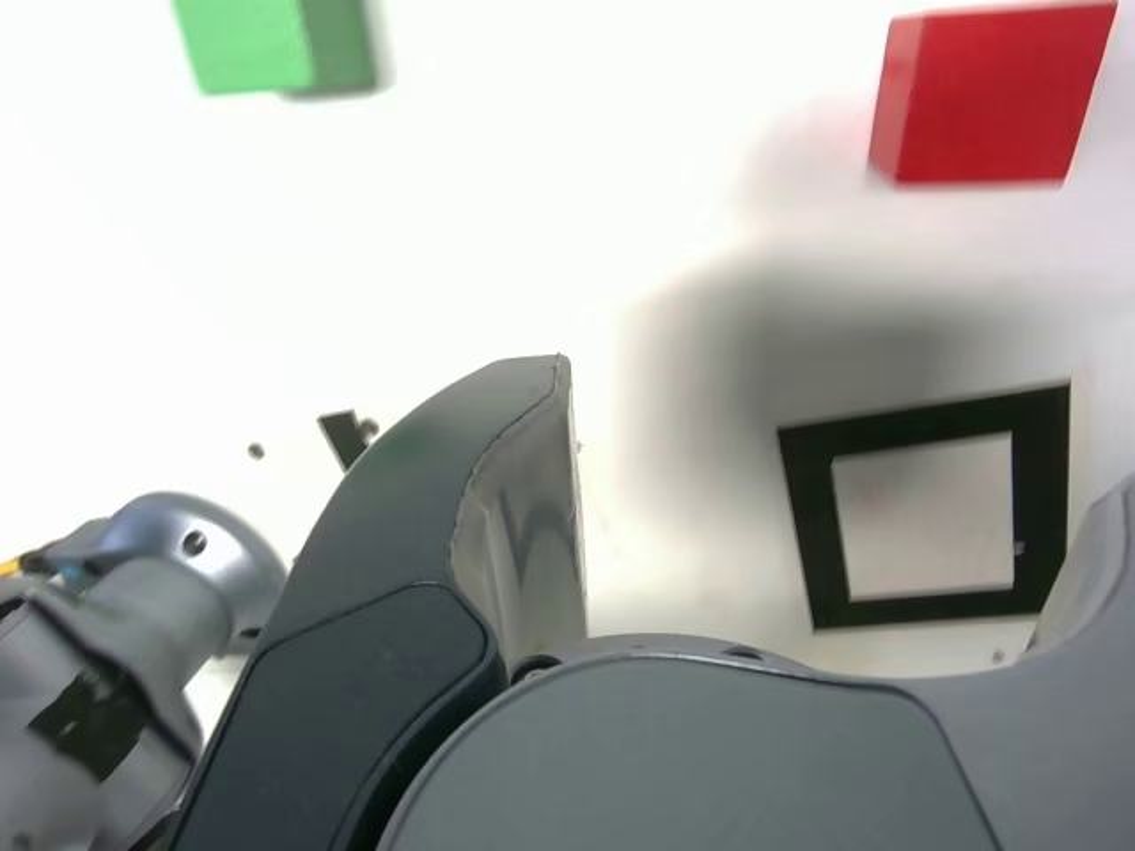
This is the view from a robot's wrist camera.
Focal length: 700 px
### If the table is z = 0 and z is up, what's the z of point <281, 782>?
Its height is 21.0 cm.

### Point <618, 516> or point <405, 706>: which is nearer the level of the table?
It's point <618, 516>.

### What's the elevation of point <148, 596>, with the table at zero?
Its height is 4.5 cm.

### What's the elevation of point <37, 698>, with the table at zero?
Its height is 10.8 cm.

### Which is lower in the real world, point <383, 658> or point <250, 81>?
Point <250, 81> is lower.

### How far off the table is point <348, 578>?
It's 18.8 cm up.

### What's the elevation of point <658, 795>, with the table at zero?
It's 20.9 cm up.

